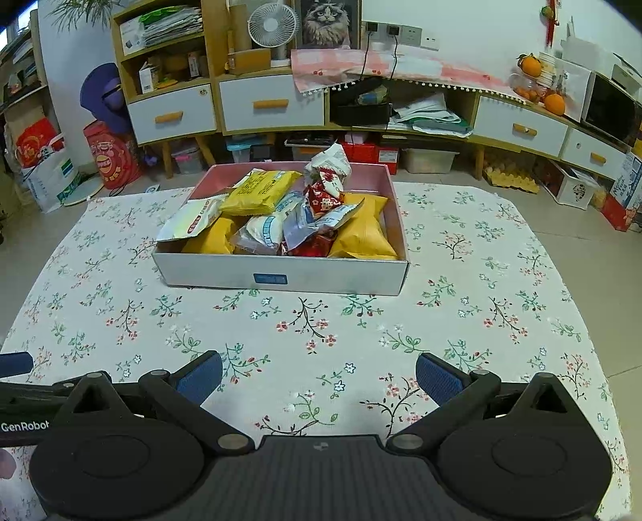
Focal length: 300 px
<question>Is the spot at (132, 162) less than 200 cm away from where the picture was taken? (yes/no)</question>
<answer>yes</answer>
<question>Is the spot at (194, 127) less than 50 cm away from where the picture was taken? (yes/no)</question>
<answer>no</answer>
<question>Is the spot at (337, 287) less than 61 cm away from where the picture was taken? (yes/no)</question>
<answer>yes</answer>
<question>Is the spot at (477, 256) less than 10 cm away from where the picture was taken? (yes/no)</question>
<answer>no</answer>
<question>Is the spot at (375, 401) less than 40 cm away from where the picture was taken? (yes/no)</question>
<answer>yes</answer>
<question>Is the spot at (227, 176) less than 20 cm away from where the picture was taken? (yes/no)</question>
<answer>no</answer>
